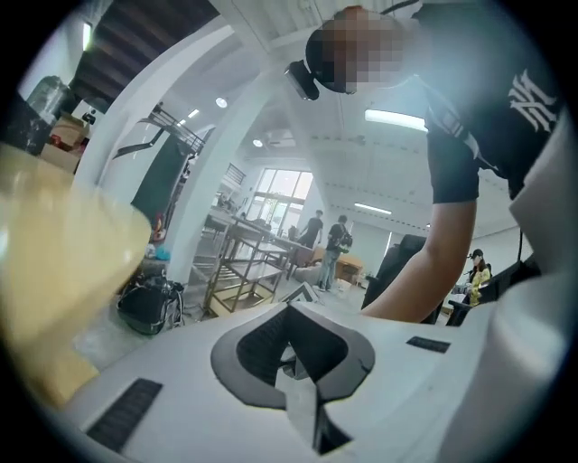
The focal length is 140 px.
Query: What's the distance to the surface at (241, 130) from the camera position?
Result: 1087 mm
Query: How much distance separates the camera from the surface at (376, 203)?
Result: 4193 mm
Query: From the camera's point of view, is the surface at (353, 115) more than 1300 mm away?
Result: yep
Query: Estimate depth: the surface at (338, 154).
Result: 2704 mm
